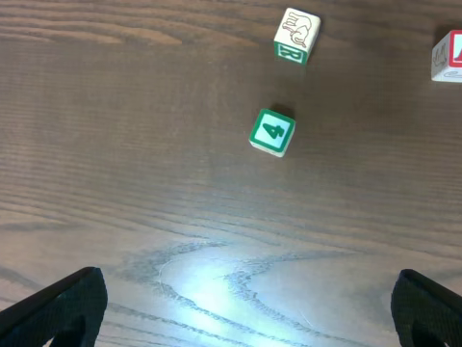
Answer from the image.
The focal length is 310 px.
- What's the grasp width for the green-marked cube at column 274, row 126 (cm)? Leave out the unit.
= 3.1
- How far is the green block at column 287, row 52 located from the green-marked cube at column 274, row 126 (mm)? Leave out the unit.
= 71
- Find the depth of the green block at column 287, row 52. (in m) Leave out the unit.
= 0.270
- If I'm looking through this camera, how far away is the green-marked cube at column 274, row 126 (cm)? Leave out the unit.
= 25.2
